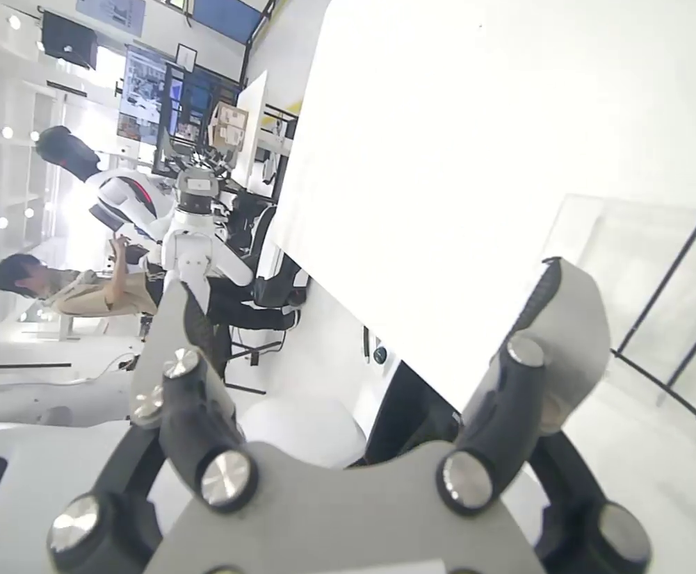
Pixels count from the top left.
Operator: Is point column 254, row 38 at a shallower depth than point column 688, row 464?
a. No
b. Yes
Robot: a
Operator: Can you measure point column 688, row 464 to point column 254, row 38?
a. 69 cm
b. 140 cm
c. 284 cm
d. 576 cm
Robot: d
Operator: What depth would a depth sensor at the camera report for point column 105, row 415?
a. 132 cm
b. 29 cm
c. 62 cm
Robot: c
